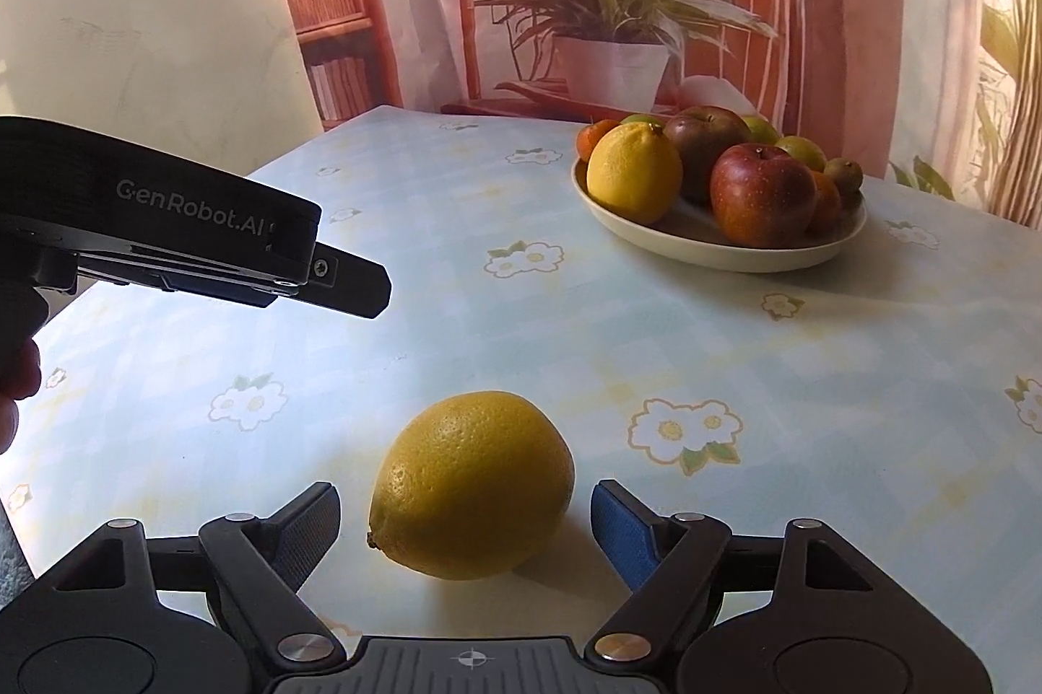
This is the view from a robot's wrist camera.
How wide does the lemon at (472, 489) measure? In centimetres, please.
4.7 cm
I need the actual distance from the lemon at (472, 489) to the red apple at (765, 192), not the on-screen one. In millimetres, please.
213 mm
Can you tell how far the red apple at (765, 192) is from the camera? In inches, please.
9.0 in
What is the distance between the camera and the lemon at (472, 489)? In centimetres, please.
12.4 cm
